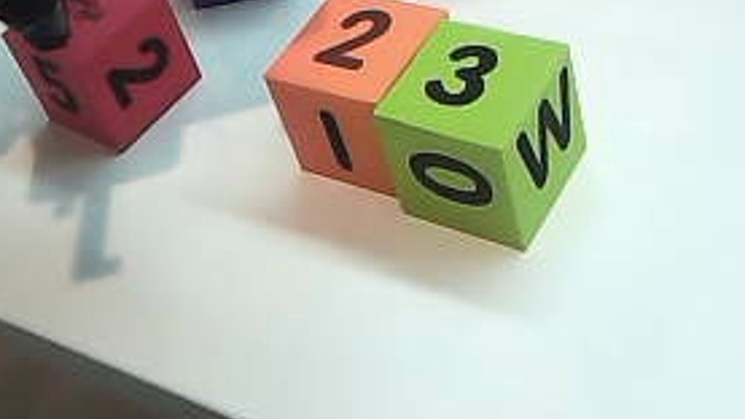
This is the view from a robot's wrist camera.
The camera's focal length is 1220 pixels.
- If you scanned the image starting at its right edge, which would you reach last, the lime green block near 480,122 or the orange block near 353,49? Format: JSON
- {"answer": "the orange block"}
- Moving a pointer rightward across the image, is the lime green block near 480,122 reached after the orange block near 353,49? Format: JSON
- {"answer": "yes"}
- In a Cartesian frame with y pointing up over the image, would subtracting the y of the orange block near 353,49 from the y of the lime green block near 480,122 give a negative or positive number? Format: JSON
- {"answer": "negative"}
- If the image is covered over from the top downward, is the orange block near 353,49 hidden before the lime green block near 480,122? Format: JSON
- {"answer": "yes"}
